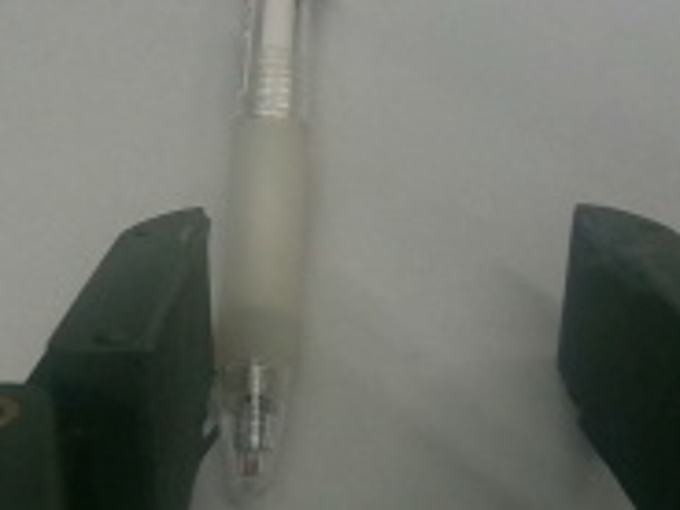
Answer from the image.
(1) Let me know whether the spot at 630,123 is farther from the camera than 6.2 cm.
1. Yes
2. No
Solution: 1. Yes
(2) For this image, is the spot at 293,145 less than 7 cm away from the camera?
1. No
2. Yes
Solution: 1. No
(3) Next: the spot at 652,319 or the spot at 389,293, which is closer to the camera?
1. the spot at 652,319
2. the spot at 389,293
Solution: 1. the spot at 652,319
(4) What's the camera depth reading for the spot at 530,190?
1. 26.0 cm
2. 5.6 cm
3. 12.1 cm
Solution: 3. 12.1 cm
